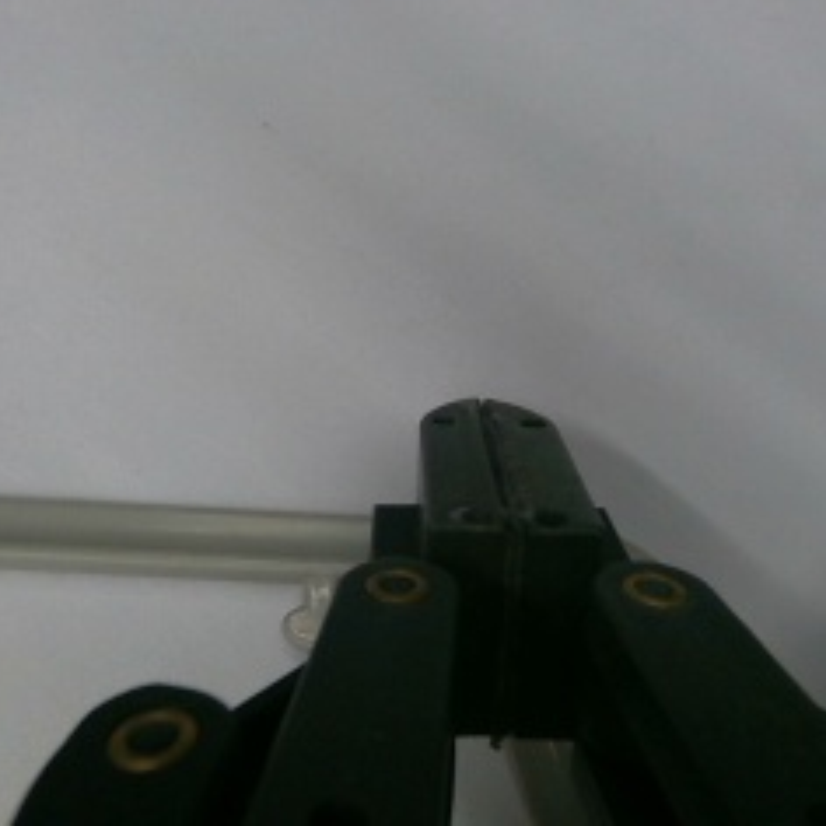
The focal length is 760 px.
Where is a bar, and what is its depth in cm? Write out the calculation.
Position in the image: (12, 523)
Opposite edges: (15, 564), (18, 498)
Size in pixels = sqrt((18 - 15)^2 + (564 - 498)^2) = 66 px
Real size ≈ 1.0 cm
Depth = focal length * real size / size in pixels = 760 * 1.0 / 66 = 11.5 cm
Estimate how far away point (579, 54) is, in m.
0.141
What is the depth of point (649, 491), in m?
0.120
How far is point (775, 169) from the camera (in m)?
0.135
